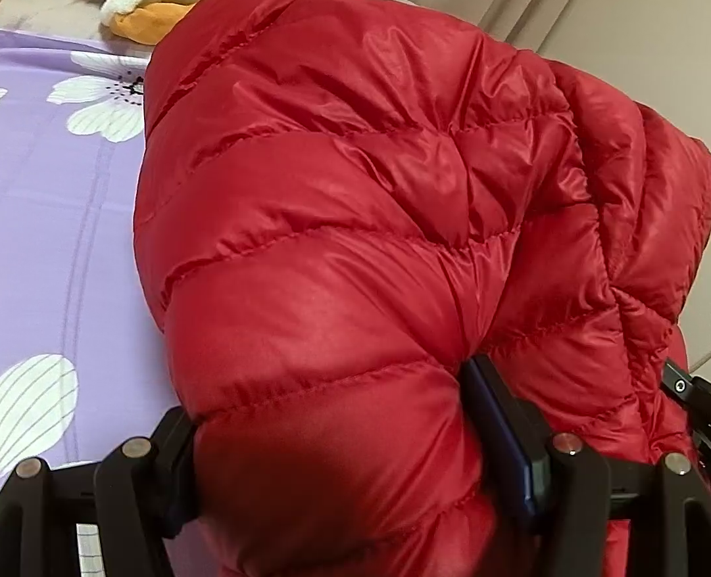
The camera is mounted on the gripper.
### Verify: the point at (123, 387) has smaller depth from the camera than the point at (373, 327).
No.

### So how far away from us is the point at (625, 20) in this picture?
89.4 centimetres.

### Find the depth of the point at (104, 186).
22.4 centimetres.

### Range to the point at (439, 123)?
11.9 centimetres.

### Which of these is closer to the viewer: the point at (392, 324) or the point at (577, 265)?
The point at (392, 324).

